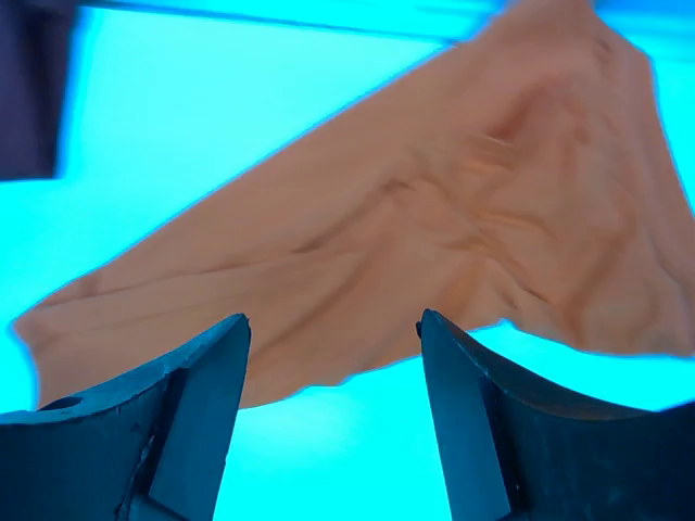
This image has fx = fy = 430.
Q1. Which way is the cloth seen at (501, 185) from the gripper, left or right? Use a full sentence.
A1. Measured against the claw, the cloth seen at (501, 185) lies right.

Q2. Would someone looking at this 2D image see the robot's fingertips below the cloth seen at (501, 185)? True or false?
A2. True.

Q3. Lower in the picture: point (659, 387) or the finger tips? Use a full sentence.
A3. Point (659, 387) is lower in the picture.

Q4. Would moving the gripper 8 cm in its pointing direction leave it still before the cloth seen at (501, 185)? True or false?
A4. true

